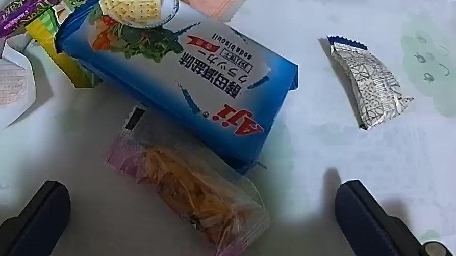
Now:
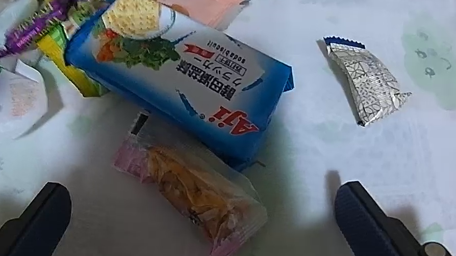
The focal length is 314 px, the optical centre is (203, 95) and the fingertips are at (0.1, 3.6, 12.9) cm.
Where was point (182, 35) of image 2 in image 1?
[186, 26]
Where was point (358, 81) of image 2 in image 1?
[362, 84]
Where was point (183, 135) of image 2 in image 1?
[184, 134]
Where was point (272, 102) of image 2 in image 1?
[278, 102]
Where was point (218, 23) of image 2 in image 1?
[220, 15]
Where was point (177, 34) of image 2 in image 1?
[180, 25]
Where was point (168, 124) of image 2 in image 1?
[167, 122]
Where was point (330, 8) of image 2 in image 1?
[330, 7]
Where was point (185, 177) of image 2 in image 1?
[186, 179]
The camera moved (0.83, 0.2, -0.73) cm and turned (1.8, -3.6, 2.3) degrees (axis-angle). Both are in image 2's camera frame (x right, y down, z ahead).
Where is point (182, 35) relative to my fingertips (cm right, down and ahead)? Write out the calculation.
In image 1: (186, 26)
Lens distortion: small
Corrected for the turn = (186, 26) rotated by (-1.8, 3.6, -2.3) degrees = (203, 37)
Shift in x = 203 − 182 = 21 px
Pixels from centre = 203 − 203 = 0 px
Depth = (focal length × move right − pixels from centre × move ahead) ÷ shift = (314 × 0.83 − 0 × (-0.73)) ÷ 21 = (260.62 − 0) ÷ 21 = 260.62 ÷ 21 = 12.4 cm
Right of the camera = (x − centre x) × depth ÷ focal length = (182 − 203) × 12.4 ÷ 314 = -0.8 cm
Down from the camera = (y − centre y) × depth ÷ focal length = (35 − 95) × 12.4 ÷ 314 = -2.4 cm
From the fingertips = (right, down, depth) − fingertips = (-0.8, -2.4, 12.4) − (0.1, 3.6, 12.9) = (-0.9, -6.0, -0.5) cm
Between the fingers? no
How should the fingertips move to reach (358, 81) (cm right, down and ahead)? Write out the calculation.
In image 1: (362, 84)
Lens distortion: noticeable, but triangulation still works here
Corrected for the turn = (362, 84) rotated by (-1.8, 3.6, -2.3) degrees = (387, 87)
Shift in x = 387 − 358 = 29 px
Pixels from centre = 387 − 203 = 184 px
Depth = (focal length × move right − pixels from centre × move ahead) ÷ shift = (314 × 0.83 − 184 × (-0.73)) ÷ 29 = (260.62 − (-134.32)) ÷ 29 = 394.94 ÷ 29 = 13.6 cm
Right of the camera ≈ 7.4 cm
Down from the camera ≈ -0.7 cm
From the fingertips = (right, down, depth) − fingertips = (7.4, -0.7, 13.6) − (0.1, 3.6, 12.9) = (7.3, -4.3, 0.7) cm
Between the fingers? no
